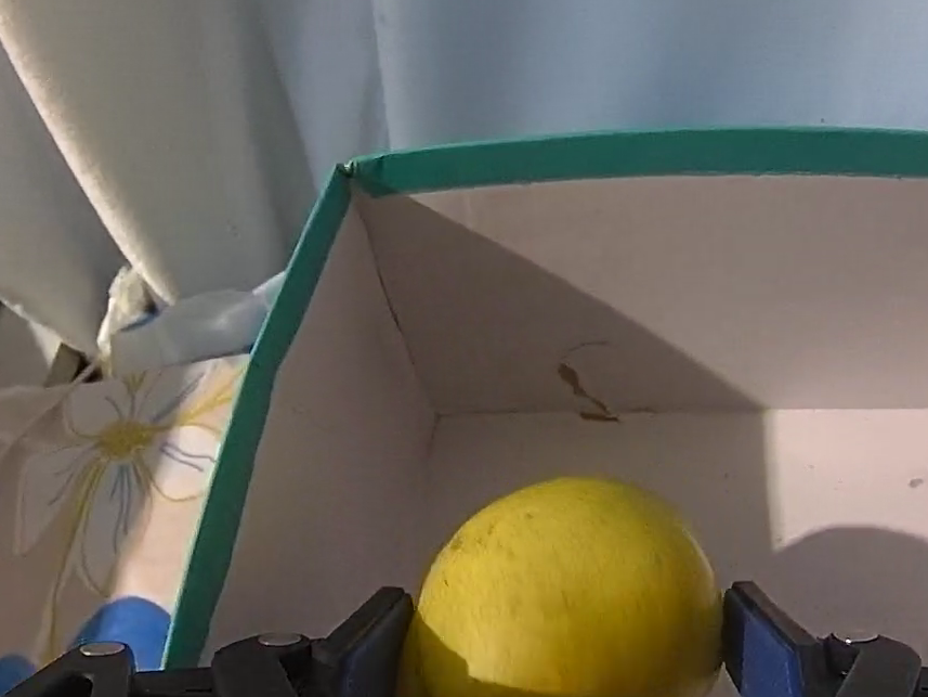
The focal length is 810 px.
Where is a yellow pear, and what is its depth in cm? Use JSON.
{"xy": [561, 642], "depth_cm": 11.4}
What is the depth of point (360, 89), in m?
0.31
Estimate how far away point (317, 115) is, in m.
0.33
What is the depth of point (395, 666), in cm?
12.4
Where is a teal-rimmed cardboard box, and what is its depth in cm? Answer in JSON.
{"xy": [778, 147], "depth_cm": 18.0}
